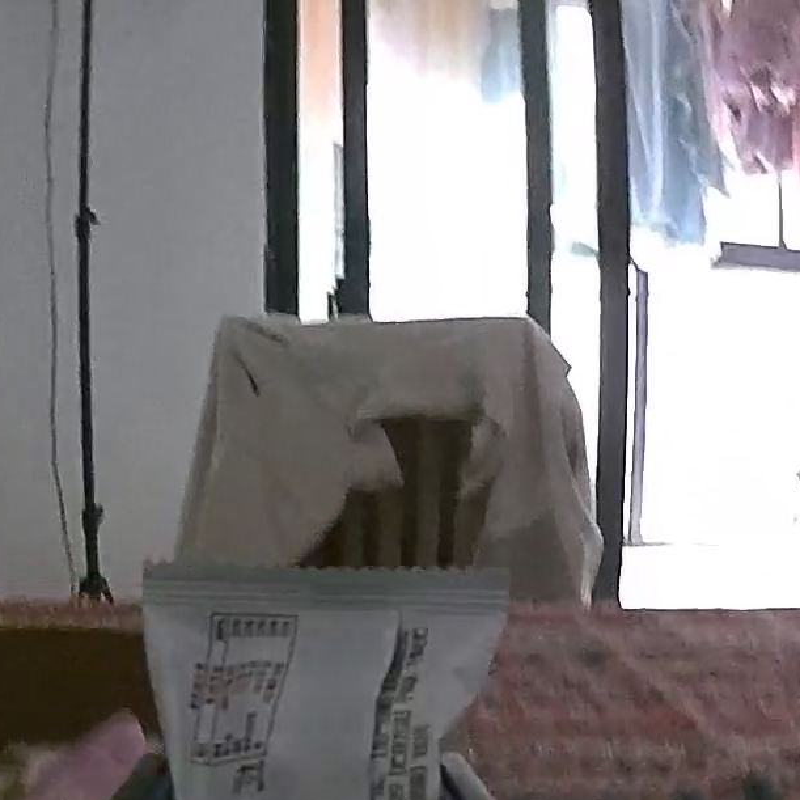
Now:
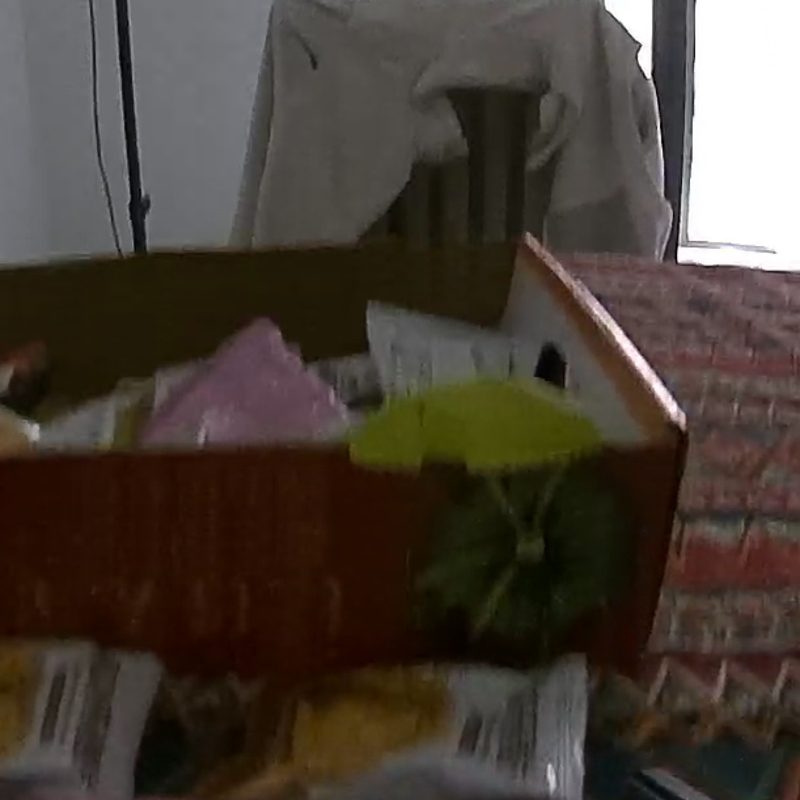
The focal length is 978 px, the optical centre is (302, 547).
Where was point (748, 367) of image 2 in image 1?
[626, 728]
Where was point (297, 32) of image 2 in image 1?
[241, 357]
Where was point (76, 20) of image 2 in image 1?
[42, 321]
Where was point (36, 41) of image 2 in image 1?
[3, 339]
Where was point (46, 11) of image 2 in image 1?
[14, 309]
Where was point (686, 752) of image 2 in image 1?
out of view
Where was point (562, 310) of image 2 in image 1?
hidden
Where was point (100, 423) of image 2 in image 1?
out of view
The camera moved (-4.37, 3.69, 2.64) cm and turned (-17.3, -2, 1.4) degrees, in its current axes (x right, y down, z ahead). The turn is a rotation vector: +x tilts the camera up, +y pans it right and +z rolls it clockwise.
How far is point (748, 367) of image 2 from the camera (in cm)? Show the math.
In image 1: (626, 728)
Lens distortion: too large to triangulate
Depth by eye ≈ 47.0 cm
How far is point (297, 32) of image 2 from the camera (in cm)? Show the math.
In image 1: (241, 357)
Lens distortion: too large to triangulate
Depth by eye ≈ 111.6 cm
